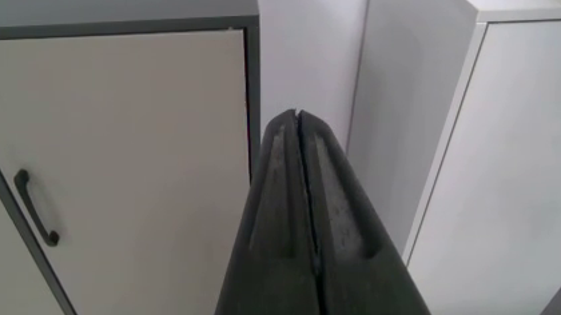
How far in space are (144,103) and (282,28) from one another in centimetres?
29.3

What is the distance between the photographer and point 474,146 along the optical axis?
424 millimetres

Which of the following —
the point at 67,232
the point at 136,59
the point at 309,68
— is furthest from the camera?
the point at 309,68

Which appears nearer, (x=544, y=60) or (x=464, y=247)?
(x=544, y=60)

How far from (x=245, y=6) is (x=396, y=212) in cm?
30.9

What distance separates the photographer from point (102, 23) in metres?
0.335

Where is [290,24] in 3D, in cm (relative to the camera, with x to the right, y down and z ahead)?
(1.3, -18.4, 60.1)

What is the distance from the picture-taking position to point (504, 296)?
61.8cm

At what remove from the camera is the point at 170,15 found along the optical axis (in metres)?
0.350

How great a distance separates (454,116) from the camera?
15.68 inches

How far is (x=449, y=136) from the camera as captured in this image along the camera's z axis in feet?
1.356

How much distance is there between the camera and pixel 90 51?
33.8 cm

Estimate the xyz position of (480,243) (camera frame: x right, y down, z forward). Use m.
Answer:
(0.236, 0.102, 0.529)

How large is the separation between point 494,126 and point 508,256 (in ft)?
0.740

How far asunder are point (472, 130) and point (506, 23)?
0.103 m

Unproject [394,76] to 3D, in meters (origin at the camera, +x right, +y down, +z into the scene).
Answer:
(0.132, -0.094, 0.509)

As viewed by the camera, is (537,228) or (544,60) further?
(537,228)

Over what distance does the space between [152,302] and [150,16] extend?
14.78 inches

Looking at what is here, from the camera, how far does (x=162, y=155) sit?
1.343 feet

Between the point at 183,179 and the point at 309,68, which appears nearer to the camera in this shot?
the point at 183,179

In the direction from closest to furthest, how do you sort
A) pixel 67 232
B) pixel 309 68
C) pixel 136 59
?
1. pixel 136 59
2. pixel 67 232
3. pixel 309 68

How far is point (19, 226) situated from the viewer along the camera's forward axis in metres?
0.451

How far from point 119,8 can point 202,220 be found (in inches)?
9.12
